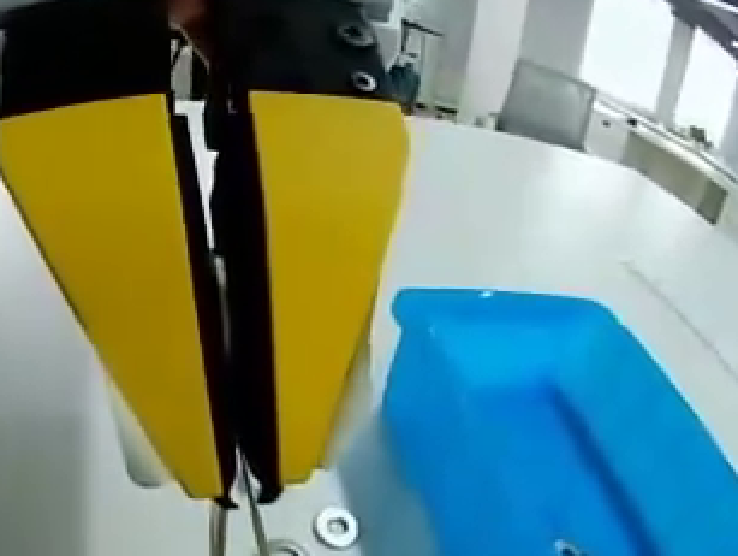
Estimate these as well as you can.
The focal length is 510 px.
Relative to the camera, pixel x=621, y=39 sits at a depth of 411.5 centimeters.
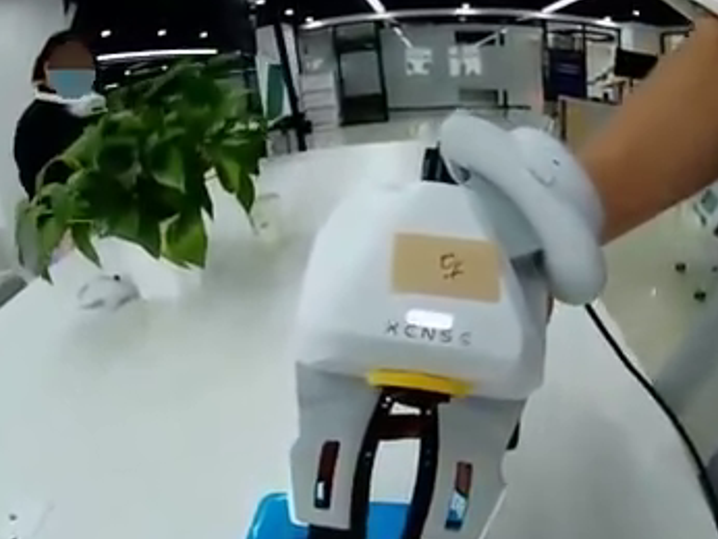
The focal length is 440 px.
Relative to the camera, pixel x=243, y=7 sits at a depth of 149.7 centimeters.
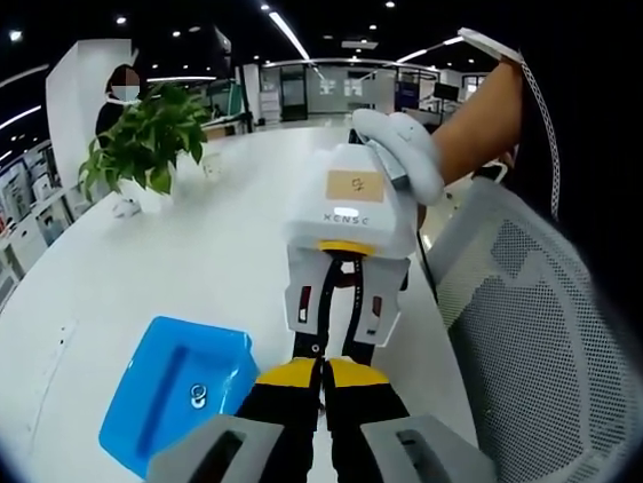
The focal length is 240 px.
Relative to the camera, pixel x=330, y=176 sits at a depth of 11.1 centimeters.
